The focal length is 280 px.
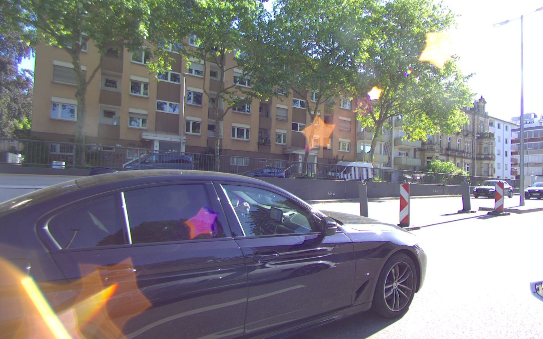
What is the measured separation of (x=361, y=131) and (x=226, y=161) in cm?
1920

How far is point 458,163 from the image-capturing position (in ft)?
171

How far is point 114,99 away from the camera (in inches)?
928

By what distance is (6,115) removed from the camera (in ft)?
108

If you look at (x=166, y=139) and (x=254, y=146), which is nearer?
(x=166, y=139)

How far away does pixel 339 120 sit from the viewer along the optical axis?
1445 inches

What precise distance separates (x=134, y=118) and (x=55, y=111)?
7.74 meters

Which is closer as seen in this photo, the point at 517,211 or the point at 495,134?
the point at 517,211

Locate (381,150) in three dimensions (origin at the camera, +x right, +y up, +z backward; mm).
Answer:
(15838, 2895, -40775)

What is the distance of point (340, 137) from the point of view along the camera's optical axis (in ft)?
121

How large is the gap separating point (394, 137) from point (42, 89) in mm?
41260

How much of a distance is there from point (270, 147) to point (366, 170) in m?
10.8

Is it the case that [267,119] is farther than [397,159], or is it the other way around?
[397,159]

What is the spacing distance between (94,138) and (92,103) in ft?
9.08

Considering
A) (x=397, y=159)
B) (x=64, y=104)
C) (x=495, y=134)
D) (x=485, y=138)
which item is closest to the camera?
(x=64, y=104)

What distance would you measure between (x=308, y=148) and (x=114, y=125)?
62.9 feet

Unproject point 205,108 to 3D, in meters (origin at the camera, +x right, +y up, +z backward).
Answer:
(-6.71, 6.01, -27.56)

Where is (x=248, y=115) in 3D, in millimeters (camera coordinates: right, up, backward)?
(-2695, 5837, -29899)

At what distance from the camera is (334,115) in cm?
3616

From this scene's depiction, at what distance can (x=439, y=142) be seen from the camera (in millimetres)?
49166

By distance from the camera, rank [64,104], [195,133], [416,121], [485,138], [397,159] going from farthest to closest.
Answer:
[485,138] > [397,159] > [416,121] > [195,133] > [64,104]

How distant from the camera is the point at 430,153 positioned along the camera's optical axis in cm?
4418

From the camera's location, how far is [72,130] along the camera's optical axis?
868 inches
